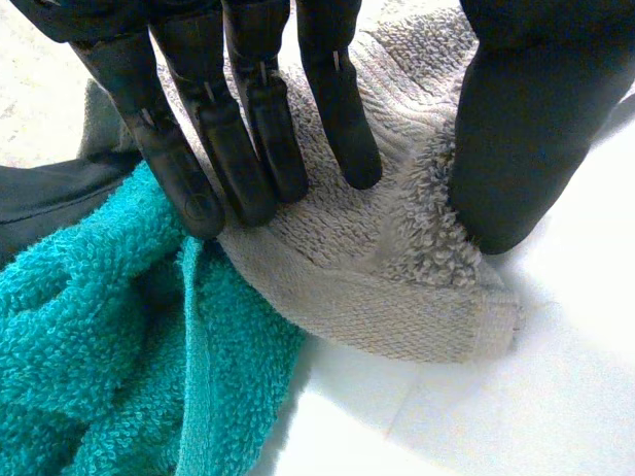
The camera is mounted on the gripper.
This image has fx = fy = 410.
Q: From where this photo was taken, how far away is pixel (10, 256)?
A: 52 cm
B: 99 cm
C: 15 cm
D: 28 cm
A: C
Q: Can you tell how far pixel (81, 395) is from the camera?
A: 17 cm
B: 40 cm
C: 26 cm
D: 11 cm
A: D
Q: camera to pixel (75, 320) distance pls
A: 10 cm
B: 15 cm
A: A
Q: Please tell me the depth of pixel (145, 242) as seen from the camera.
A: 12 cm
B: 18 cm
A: A
